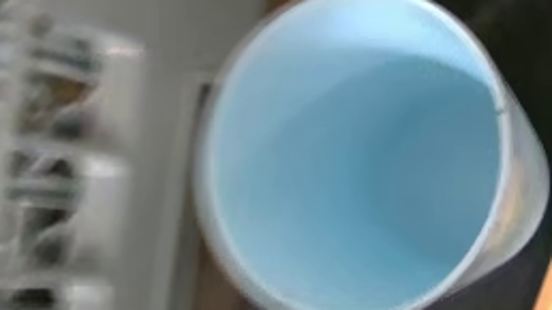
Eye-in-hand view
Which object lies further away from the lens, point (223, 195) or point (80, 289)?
point (80, 289)
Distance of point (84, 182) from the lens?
0.231 m
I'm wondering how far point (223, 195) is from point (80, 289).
0.079 m
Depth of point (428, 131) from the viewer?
0.228 m
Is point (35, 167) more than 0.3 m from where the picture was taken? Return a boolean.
false
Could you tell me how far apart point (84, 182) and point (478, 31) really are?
0.140 m
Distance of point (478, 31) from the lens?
0.229 m
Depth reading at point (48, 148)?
0.218 m
